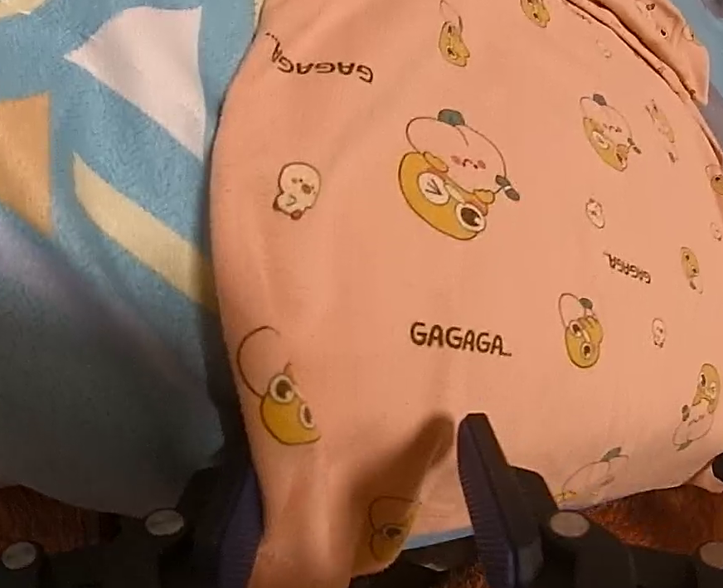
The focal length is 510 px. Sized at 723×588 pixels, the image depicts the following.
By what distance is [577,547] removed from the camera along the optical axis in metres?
0.069

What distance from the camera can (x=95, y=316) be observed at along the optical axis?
96 millimetres

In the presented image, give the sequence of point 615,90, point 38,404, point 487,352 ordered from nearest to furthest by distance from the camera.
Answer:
point 38,404
point 487,352
point 615,90

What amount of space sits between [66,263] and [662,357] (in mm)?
217

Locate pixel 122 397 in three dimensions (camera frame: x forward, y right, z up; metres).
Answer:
(0.098, -0.051, -0.022)

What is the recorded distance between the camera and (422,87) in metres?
0.154

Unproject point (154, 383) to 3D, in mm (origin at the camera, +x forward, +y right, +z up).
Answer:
(102, -45, -19)

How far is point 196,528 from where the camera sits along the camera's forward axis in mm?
77

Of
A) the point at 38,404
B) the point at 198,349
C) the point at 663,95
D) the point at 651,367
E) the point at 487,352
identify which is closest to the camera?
the point at 38,404

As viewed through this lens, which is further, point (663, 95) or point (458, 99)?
point (663, 95)

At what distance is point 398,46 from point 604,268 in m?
0.112

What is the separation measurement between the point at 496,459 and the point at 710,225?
0.263 m

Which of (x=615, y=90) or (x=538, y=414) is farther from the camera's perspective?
(x=615, y=90)

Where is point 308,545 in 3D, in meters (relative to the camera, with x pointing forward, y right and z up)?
(0.106, -0.013, -0.057)

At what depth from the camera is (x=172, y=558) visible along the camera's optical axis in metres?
0.072

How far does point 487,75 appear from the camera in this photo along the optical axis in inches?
6.88

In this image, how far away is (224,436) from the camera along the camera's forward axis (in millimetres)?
111

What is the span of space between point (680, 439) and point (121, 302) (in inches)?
9.49

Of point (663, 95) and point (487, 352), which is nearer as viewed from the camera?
point (487, 352)

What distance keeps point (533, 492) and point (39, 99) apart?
0.134m

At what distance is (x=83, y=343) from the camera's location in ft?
0.307

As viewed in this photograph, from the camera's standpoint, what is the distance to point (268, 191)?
0.116m

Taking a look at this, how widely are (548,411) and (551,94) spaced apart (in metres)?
0.133
